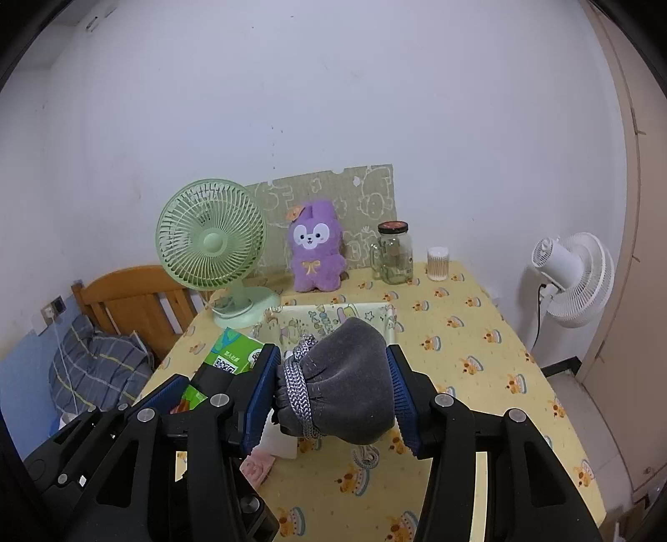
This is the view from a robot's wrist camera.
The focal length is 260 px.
i need the depth for the point at [195, 326]
(in centimetres) Digits only.
57.5
Which is nearer in depth, the point at [232, 166] or the point at [273, 367]?
point at [273, 367]
Determine whether the point at [372, 144] is located at a distance greater than 80 cm from the camera.
no
I'm trying to figure out if the point at [242, 144] or the point at [493, 259] is closer to the camera. Which?
point at [242, 144]
